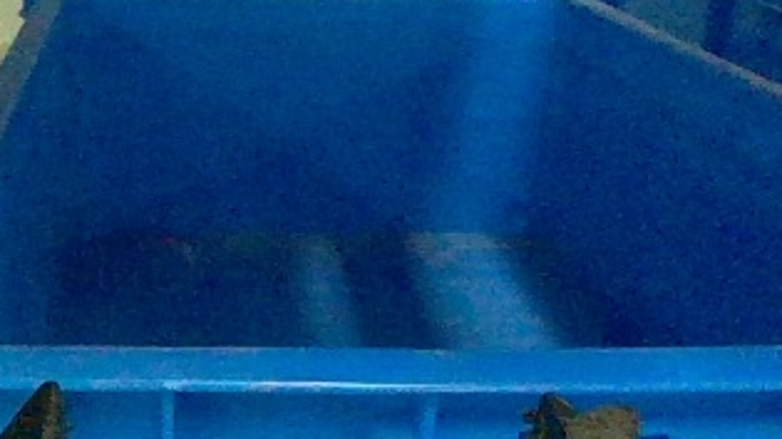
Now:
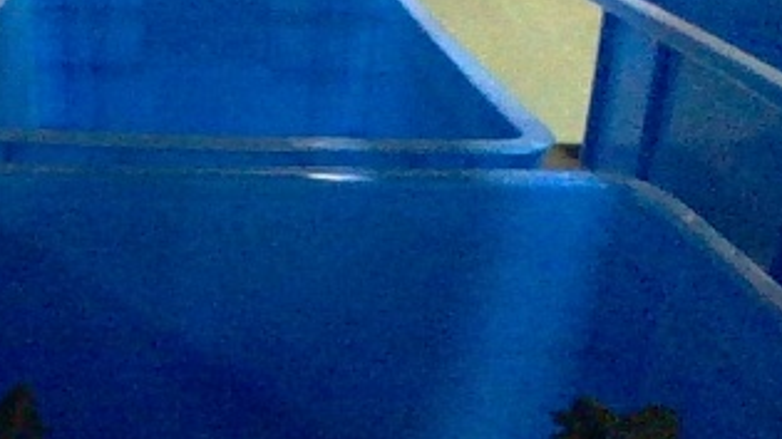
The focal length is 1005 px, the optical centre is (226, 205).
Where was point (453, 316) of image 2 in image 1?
[443, 97]
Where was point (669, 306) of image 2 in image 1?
[592, 65]
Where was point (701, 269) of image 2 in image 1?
[610, 31]
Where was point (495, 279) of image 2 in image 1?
[472, 68]
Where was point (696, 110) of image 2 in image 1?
out of view
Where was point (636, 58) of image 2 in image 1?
out of view
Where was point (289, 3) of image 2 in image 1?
out of view
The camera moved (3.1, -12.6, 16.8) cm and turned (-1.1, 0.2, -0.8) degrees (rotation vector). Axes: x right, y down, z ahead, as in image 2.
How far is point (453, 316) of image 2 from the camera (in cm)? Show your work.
Same point in image 1: (443, 97)
Lens distortion: small
Corrected for the turn = (443, 97) rotated by (1.1, -0.2, 0.8) degrees = (441, 81)
Parallax in y = 81 − 316 = -235 px
Pixels from centre = 81 − 205 = -124 px
Depth = (focal length × move down − pixels from centre × move ahead) ÷ parallax = (1005 × (-12.6) − (-124) × 16.8) ÷ (-235) = (-12663 − (-2083.2)) ÷ (-235) = -10579.8 ÷ (-235) = 45.0 cm
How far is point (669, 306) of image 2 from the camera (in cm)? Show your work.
Same point in image 1: (592, 65)
Lens distortion: small
Corrected for the turn = (592, 65) rotated by (1.1, -0.2, 0.8) degrees = (591, 51)
Parallax in y = 51 − 306 = -255 px
Pixels from centre = 51 − 205 = -154 px
Depth = (focal length × move down − pixels from centre × move ahead) ÷ parallax = (1005 × (-12.6) − (-154) × 16.8) ÷ (-255) = (-12663 − (-2587.2)) ÷ (-255) = -10075.8 ÷ (-255) = 39.5 cm
